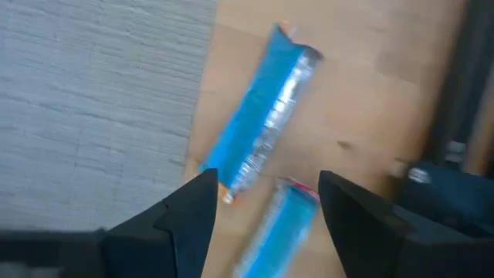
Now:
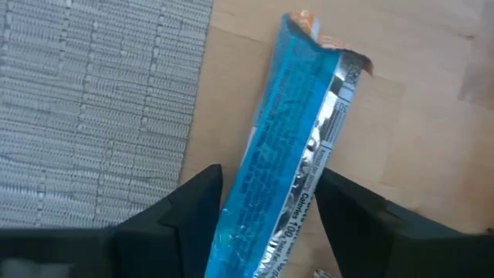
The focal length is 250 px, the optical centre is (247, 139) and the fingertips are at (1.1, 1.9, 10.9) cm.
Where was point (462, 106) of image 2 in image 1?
[378, 77]
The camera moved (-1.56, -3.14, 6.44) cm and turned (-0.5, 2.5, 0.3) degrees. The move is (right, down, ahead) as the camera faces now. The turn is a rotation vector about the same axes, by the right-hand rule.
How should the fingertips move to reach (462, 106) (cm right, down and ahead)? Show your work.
Match in image 1: (378, 77)
Lens distortion: small
Without the rotation = (378, 77) rotated by (0.5, -2.5, -0.3) degrees = (364, 75)
Shift in x = 364 - 462 = -98 px
Pixels from centre = 364 - 247 = 117 px
Depth = (focal length · move right - pixels from centre · move ahead) / shift = (250 · (-1.56) - 117 · 6.44) / (-98) = (-390 - 753.48) / (-98) = -1143.48 / (-98) = 11.7 cm
Right of the camera = (x - centre x) · depth / focal length = (462 - 247) · 11.7 / 250 = 10.1 cm
Down from the camera = (y - centre y) · depth / focal length = (106 - 139) · 11.7 / 250 = -1.5 cm
Offset = (right, down, depth) - fingertips = (10.1, -1.5, 11.7) - (1.1, 1.9, 10.9) = (9.0, -3.4, 0.8) cm
Between the fingers? no
